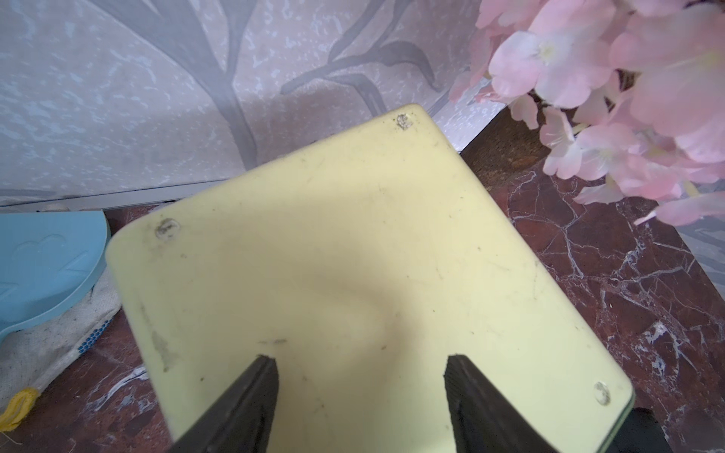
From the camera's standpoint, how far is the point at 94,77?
0.23 metres

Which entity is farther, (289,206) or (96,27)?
(96,27)

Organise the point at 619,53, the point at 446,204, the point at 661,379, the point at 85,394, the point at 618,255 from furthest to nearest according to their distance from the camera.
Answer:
1. the point at 618,255
2. the point at 661,379
3. the point at 85,394
4. the point at 446,204
5. the point at 619,53

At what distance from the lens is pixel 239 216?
0.12 meters

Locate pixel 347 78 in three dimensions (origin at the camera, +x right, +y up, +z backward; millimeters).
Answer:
(-15, 163, -300)

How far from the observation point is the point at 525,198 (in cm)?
46.2

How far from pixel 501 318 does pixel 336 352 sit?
8.4 centimetres

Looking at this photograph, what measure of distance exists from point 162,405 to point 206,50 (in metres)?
0.27

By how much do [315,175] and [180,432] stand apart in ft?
0.37

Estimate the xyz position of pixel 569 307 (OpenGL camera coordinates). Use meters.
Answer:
(0.113, -0.041, -0.137)

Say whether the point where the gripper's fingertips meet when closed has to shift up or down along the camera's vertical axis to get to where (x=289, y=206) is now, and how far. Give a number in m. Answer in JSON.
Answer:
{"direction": "up", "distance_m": 0.059}

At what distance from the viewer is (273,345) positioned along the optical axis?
0.342ft

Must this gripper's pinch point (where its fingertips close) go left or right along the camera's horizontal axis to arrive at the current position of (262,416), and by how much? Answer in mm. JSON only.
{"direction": "left", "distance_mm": 32}

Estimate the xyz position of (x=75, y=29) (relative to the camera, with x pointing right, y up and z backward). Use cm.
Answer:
(-22.4, 14.4, -19.8)

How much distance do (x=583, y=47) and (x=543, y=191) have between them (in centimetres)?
45.7

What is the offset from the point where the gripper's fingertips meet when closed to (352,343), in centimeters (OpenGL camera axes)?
(-0.4, 0.2, -1.5)

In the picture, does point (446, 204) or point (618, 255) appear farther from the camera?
point (618, 255)

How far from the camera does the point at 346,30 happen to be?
25.3 centimetres

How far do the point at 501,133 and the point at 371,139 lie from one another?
0.12 meters

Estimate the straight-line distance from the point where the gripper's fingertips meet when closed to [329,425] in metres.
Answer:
0.03

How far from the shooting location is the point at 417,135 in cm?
15.8

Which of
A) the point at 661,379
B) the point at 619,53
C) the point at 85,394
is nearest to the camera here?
the point at 619,53

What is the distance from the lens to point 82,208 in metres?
0.34

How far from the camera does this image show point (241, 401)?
7.1 cm

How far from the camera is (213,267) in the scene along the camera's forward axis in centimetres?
11.1

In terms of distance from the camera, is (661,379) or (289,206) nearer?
(289,206)

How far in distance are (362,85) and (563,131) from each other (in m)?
0.24
